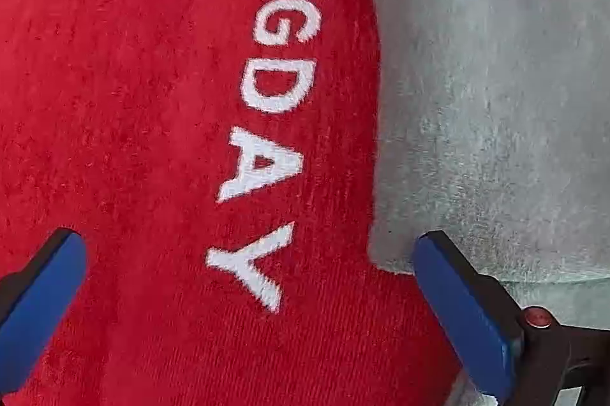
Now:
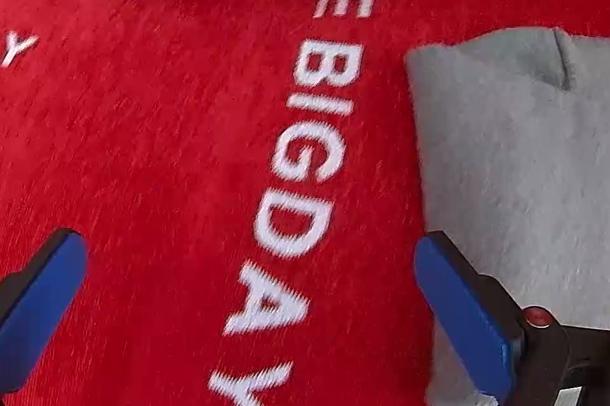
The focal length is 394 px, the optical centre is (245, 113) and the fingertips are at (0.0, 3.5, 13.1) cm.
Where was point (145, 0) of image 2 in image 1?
out of view
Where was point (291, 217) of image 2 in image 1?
[277, 78]
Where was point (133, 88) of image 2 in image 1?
out of view
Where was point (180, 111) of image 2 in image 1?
[162, 7]
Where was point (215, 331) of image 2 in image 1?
[209, 201]
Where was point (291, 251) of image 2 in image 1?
[279, 108]
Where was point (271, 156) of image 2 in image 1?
[251, 30]
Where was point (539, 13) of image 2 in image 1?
out of view
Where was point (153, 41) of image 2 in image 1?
out of view
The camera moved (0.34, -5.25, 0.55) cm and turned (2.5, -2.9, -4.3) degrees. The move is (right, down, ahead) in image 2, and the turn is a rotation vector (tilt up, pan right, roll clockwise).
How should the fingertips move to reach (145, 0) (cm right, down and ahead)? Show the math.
Same point in image 1: out of view, so can't triangulate
Depth by eye ≈ 24.6 cm
Right of the camera ≈ -6.6 cm
Down from the camera ≈ -7.4 cm
From the fingertips = (right, down, depth) - fingertips = (-6.6, -7.4, 24.6) - (0.0, 3.5, 13.1) = (-6.6, -10.9, 11.5) cm
Would the fingertips close on that exact spot? no
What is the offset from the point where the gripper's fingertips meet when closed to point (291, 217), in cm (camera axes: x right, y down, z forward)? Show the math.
Same point in image 1: (277, 78)
Lens distortion: small
Without the rotation = (277, 78) rotated by (-2.5, 2.9, 4.3) degrees = (299, 98)
Parallax in y = 98 - 217 = -119 px
Pixels from centre = 98 - 113 = -15 px
Depth = (focal length * move down - pixels from centre * move ahead) / parallax = (394 * (-5.25) - (-15) * 0.55) / (-119) = (-2068.5 - (-8.25)) / (-119) = -2060.25 / (-119) = 17.3 cm
Right of the camera ≈ 2.1 cm
Down from the camera ≈ 4.7 cm
From the fingertips = (right, down, depth) - fingertips = (2.1, 4.7, 17.3) - (0.0, 3.5, 13.1) = (2.1, 1.2, 4.2) cm
Would the fingertips close on that exact spot? no
